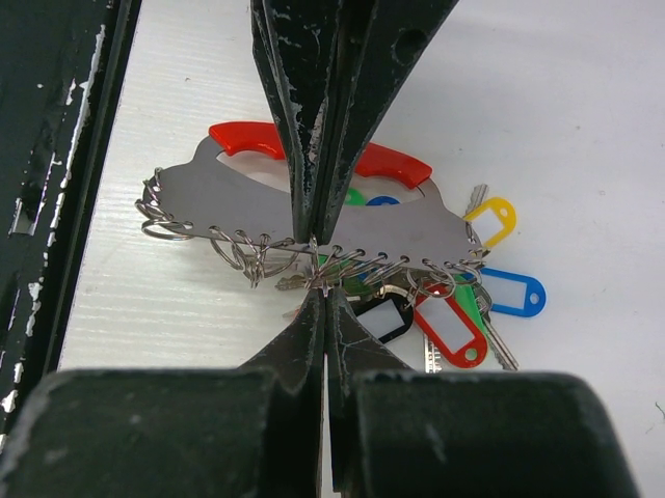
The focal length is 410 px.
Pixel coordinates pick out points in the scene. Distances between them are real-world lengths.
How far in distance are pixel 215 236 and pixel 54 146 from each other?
116 mm

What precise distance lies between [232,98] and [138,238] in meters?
0.09

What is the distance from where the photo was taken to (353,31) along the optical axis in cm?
9.6

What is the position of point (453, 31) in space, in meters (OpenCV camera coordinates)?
(0.076, -0.138, 0.254)

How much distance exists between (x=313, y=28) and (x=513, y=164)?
0.18m

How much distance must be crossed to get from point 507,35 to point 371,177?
13.9cm

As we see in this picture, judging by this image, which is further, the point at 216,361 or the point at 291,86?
the point at 216,361

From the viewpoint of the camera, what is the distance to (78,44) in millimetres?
217

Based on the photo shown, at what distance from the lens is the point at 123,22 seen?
8.85 inches

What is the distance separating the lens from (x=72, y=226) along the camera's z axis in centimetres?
19.7

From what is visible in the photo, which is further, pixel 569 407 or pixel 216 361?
pixel 216 361

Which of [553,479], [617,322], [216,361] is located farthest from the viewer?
[617,322]

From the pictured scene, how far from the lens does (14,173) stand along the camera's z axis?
0.20 m

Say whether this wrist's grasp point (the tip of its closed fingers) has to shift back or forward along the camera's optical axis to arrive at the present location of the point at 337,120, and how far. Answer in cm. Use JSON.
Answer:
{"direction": "back", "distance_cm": 3.5}

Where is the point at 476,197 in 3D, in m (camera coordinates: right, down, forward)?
(0.082, -0.030, 0.230)

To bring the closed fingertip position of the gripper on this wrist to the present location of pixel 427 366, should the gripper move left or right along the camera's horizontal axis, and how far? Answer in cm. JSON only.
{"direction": "right", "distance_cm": 5.0}

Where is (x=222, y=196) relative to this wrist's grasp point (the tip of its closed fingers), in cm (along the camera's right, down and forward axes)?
(-4.4, -3.9, 2.0)

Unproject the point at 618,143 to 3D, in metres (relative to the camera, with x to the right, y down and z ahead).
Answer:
(0.179, -0.067, 0.252)

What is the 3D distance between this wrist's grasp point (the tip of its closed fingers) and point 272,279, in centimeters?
6.1

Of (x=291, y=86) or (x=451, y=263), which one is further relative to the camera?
(x=451, y=263)

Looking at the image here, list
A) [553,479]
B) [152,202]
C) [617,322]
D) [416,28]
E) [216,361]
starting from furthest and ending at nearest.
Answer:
[617,322] → [216,361] → [152,202] → [416,28] → [553,479]

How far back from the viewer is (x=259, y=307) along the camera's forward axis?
0.657ft

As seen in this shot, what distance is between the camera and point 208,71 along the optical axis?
0.23 m

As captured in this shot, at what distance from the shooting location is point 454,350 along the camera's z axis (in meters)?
0.20

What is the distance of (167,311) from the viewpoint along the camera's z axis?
194mm

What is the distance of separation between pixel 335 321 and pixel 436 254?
3.37 inches

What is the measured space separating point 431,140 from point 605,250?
11.9cm
